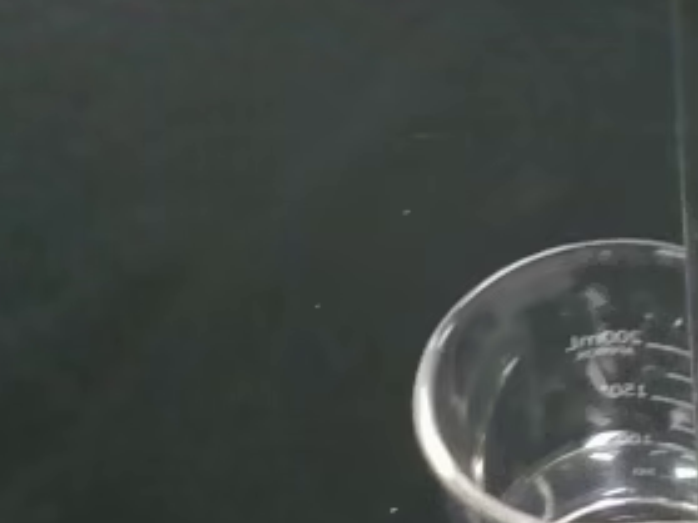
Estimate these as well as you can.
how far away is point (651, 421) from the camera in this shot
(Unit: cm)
31.1cm

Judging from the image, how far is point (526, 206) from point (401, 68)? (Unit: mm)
75mm

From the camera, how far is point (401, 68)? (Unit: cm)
47.9cm

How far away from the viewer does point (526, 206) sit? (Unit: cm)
42.8cm

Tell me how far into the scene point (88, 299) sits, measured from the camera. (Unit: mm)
438mm

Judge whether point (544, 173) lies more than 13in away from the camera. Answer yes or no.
yes

